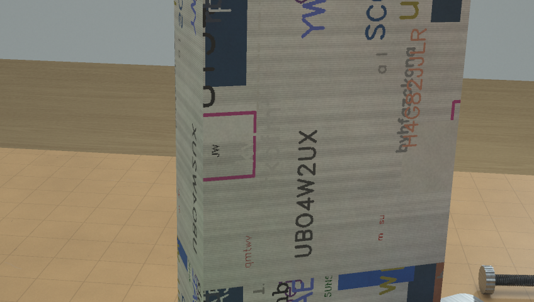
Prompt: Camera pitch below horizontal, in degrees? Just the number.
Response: 17

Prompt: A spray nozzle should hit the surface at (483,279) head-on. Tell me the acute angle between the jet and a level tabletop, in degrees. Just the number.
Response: 1

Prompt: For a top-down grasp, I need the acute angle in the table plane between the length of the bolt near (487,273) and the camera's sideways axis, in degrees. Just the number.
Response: 0

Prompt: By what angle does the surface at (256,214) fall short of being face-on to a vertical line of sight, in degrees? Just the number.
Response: 90

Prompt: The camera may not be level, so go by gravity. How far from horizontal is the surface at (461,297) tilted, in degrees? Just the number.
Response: 0

